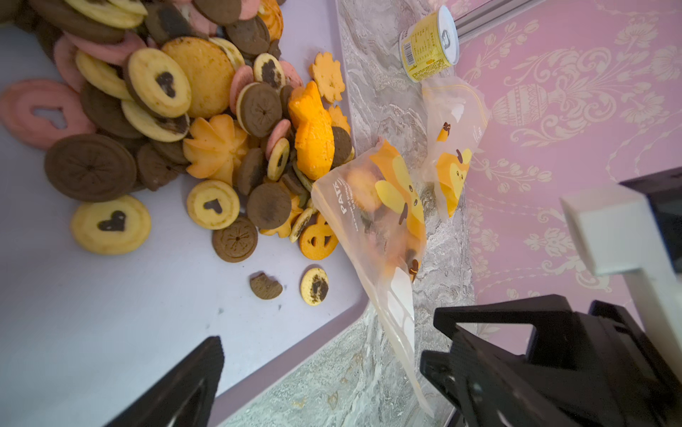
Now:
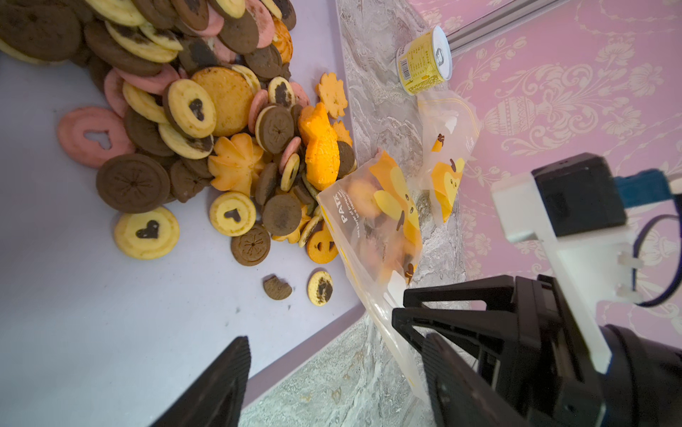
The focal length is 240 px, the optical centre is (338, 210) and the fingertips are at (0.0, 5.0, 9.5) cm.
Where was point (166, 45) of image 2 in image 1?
[127, 7]
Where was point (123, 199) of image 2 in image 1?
[78, 185]
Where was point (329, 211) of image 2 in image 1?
[326, 201]
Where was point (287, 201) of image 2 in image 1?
[275, 190]
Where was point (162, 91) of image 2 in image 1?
[122, 61]
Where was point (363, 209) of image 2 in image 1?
[363, 200]
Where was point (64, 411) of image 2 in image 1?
out of view
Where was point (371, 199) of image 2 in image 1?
[371, 190]
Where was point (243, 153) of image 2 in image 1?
[223, 136]
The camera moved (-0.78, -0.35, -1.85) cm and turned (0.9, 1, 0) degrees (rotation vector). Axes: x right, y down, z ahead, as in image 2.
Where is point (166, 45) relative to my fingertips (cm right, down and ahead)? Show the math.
Match in image 1: (127, 7)
Lens distortion: small
Without the rotation = (127, 7) rotated by (-0.9, -1, 0) degrees = (122, 10)
Shift in x = 122 − 166 = -44 px
Pixels from centre = 122 − 338 = -216 px
Depth = (focal length × move right − pixels from centre × move ahead) ÷ shift = (240 × (-0.78) − (-216) × (-1.85)) ÷ (-44) = (-187.2 − 399.6) ÷ (-44) = -586.8 ÷ (-44) = 13.3 cm
Right of the camera ≈ -9.5 cm
Down from the camera ≈ -8.6 cm
Offset = (right, down, depth) − fingertips = (-9.5, -8.6, 13.3) − (0.0, 5.0, 9.5) = (-9.5, -13.6, 3.8) cm
Between the fingers? no
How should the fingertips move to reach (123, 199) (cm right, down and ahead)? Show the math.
Match in image 1: (78, 185)
Lens distortion: small
Without the rotation = (78, 185) rotated by (-0.9, -1, 0) degrees = (69, 188)
Shift in x = 69 − 123 = -54 px
Pixels from centre = 69 − 338 = -269 px
Depth = (focal length × move right − pixels from centre × move ahead) ÷ shift = (240 × (-0.78) − (-269) × (-1.85)) ÷ (-54) = (-187.2 − 497.65) ÷ (-54) = -684.85 ÷ (-54) = 12.7 cm
Right of the camera = (x − centre x) × depth ÷ focal length = (123 − 338) × 12.7 ÷ 240 = -11.4 cm
Down from the camera = (y − centre y) × depth ÷ focal length = (199 − 210) × 12.7 ÷ 240 = -0.6 cm
Offset = (right, down, depth) − fingertips = (-11.4, -0.6, 12.7) − (0.0, 5.0, 9.5) = (-11.4, -5.6, 3.2) cm
Between the fingers? no
